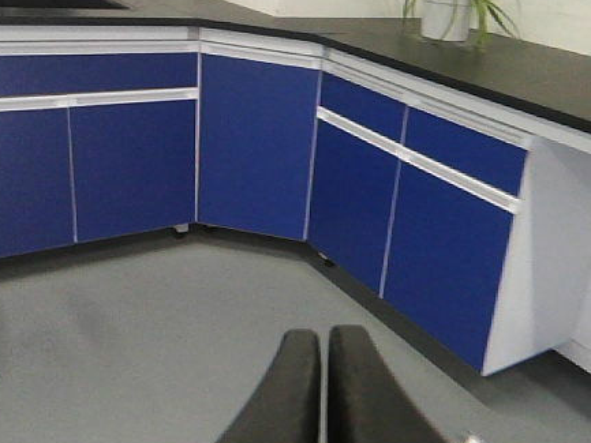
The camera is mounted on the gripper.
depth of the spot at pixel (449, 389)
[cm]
165.4
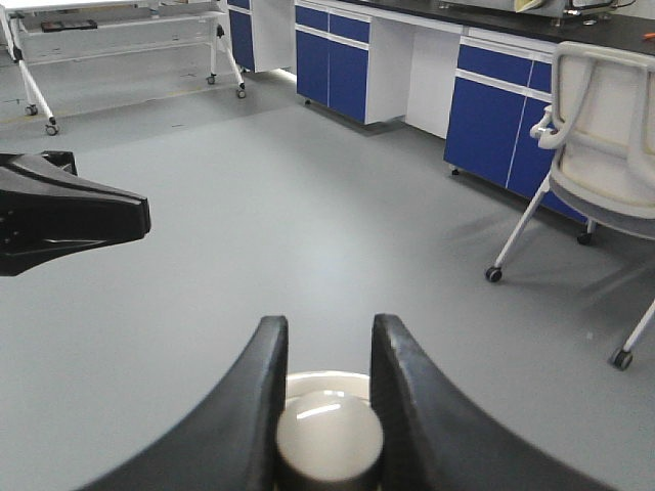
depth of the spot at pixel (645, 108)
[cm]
123.2
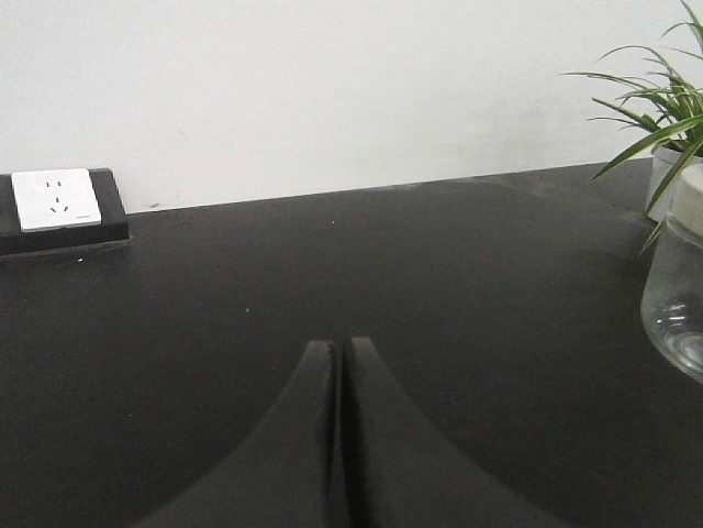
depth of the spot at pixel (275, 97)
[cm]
82.0
